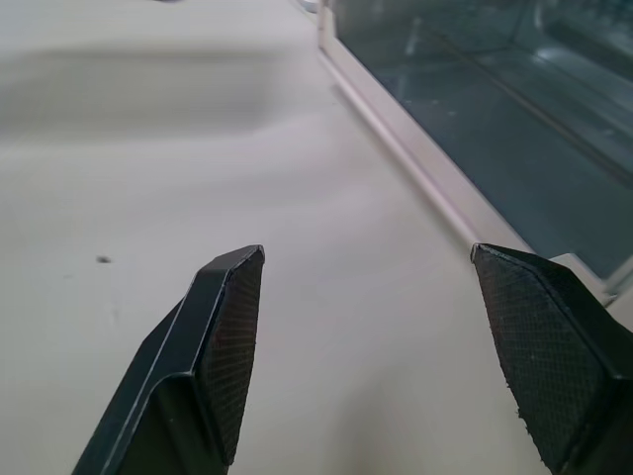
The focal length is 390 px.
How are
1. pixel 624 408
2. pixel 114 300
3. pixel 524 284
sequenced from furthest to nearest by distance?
1. pixel 114 300
2. pixel 524 284
3. pixel 624 408

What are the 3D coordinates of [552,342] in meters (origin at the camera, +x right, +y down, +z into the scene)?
(0.042, 0.018, 0.067)

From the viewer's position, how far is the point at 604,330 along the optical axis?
6.1cm

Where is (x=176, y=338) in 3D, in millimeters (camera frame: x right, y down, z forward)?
(-22, 17, 63)

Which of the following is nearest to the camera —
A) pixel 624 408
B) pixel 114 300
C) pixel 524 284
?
pixel 624 408

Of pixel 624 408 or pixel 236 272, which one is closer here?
pixel 624 408

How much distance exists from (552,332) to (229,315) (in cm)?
5.7

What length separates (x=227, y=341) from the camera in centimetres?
7.0

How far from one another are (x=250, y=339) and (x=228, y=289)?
0.056 feet

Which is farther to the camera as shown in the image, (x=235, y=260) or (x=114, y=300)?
(x=114, y=300)

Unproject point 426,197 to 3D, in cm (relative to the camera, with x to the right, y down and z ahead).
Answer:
(6.8, -2.4, 23.0)

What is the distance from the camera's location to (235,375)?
0.073m

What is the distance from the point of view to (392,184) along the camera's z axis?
241mm

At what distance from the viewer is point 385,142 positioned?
0.887ft

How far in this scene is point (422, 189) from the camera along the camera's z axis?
235 mm

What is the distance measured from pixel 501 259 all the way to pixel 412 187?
0.158 meters

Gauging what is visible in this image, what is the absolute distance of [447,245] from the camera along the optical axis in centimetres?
20.6

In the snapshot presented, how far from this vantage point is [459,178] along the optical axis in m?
0.184

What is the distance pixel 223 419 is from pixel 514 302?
61 millimetres

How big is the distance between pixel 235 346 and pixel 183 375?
0.017 metres

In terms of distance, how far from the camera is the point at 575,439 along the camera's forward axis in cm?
6.1

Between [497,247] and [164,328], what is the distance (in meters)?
0.074

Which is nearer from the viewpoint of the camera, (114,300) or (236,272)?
(236,272)
